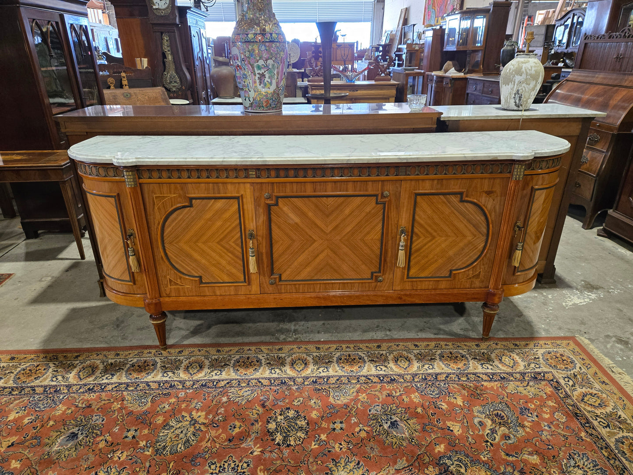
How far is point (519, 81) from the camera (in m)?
2.172
